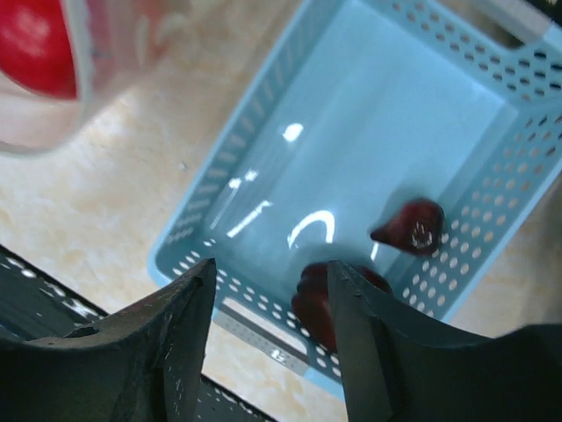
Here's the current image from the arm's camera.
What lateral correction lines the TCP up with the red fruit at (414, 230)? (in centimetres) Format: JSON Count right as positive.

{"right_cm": 11.4}

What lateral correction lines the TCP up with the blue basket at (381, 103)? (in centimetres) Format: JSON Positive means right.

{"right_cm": 9.5}

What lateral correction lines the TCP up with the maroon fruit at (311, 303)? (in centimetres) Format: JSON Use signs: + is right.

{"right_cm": 2.8}

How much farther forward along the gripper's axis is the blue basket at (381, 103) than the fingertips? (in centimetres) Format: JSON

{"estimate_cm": 19.4}

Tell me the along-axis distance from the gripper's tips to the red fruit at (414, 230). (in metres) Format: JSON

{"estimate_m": 0.089}

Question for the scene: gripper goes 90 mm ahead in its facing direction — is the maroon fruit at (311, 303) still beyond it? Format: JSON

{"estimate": false}

